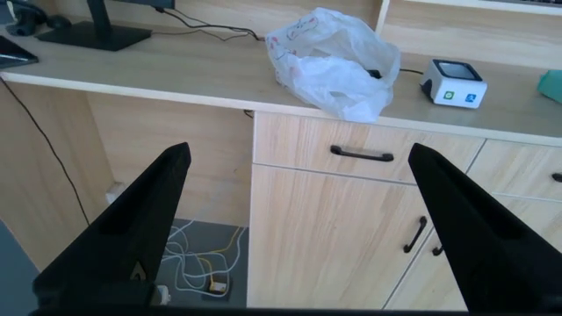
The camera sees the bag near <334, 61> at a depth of 0.475 m.
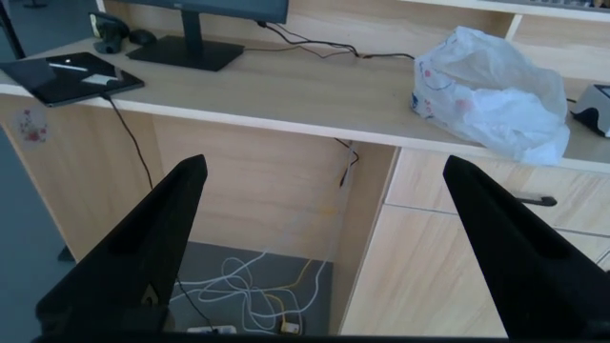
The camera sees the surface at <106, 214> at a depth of 0.922 m.
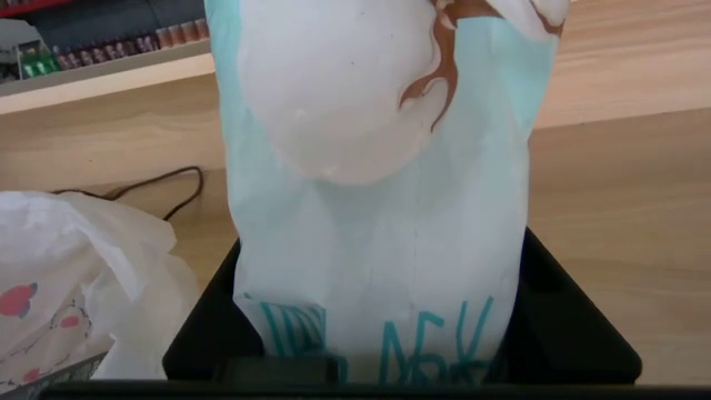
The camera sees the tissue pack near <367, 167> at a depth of 0.062 m.
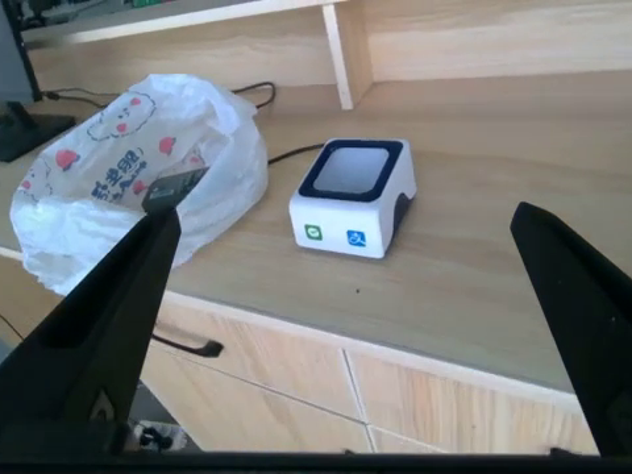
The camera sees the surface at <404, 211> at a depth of 0.424 m.
